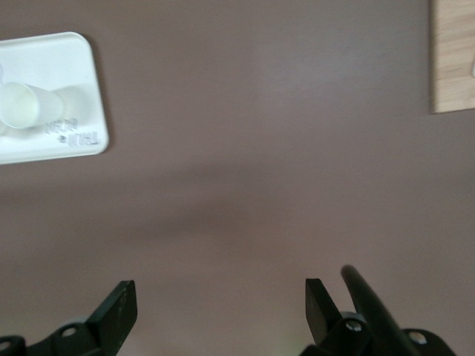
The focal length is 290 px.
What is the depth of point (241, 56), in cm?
50.5
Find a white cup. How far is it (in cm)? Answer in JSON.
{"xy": [27, 105], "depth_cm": 49.7}
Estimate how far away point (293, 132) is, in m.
0.526
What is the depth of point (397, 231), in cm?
55.0
